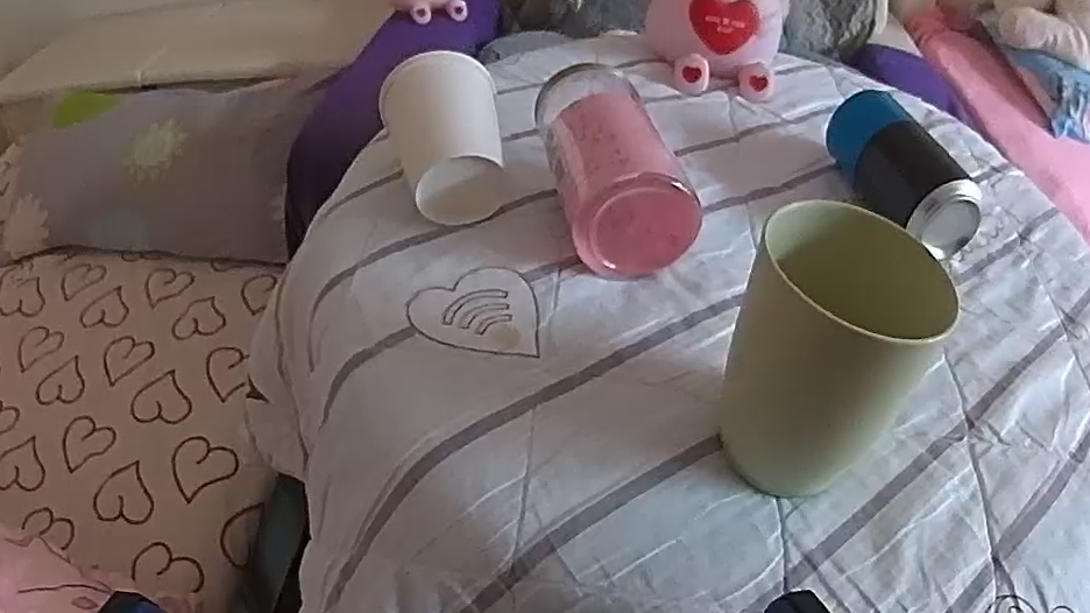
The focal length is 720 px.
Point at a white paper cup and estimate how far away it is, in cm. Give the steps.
Pixel: (445, 139)
Edges: (393, 146), (500, 131)
Size in the image = sqrt((500 - 393)^2 + (146 - 131)^2) = 108 px
True size: about 6.1 cm
Distance = focal length * true size / size in the image = 720 * 6.1 / 108 = 40.7 cm
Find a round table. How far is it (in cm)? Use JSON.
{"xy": [590, 555], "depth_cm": 27.1}
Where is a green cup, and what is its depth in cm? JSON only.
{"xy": [829, 353], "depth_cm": 21.1}
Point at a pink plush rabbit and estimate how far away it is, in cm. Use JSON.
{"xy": [720, 6], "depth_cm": 48.0}
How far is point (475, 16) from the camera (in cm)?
100.1
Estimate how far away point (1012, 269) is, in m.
0.367
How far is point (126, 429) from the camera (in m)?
0.874
